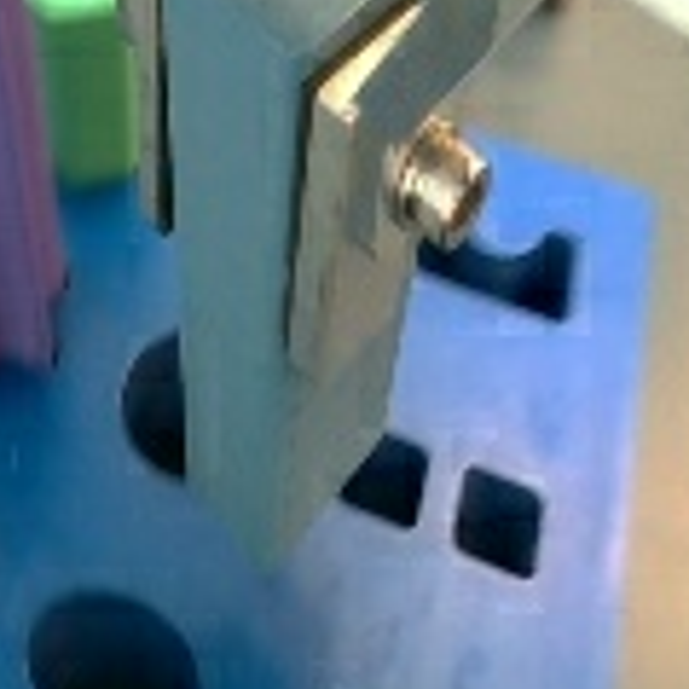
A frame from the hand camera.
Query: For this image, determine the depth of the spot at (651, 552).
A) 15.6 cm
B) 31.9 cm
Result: B
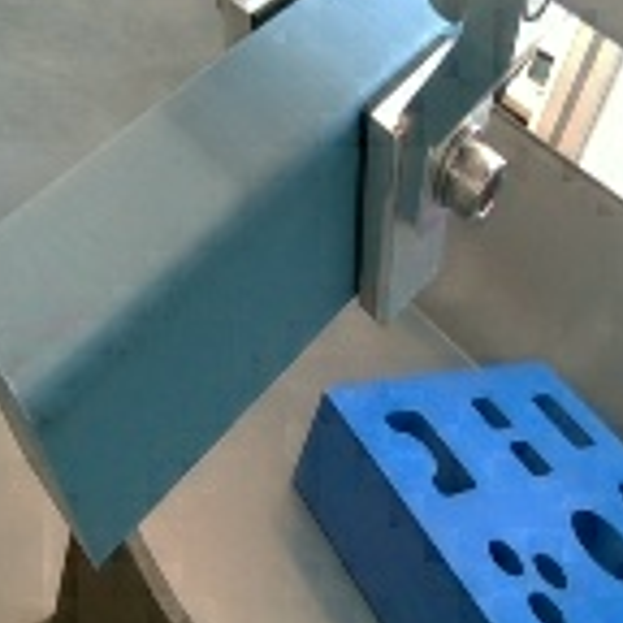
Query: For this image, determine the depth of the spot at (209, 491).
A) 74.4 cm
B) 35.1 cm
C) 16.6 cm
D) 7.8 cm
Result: B
